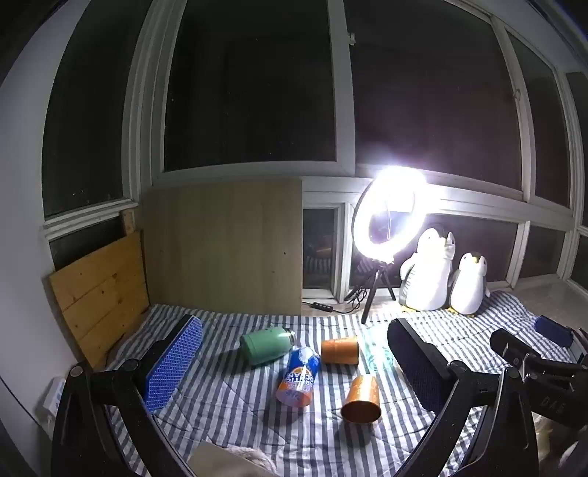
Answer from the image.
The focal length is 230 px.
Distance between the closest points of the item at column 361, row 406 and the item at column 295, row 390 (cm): 6
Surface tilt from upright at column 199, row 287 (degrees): 13
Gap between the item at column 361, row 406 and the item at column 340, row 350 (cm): 7
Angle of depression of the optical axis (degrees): 16
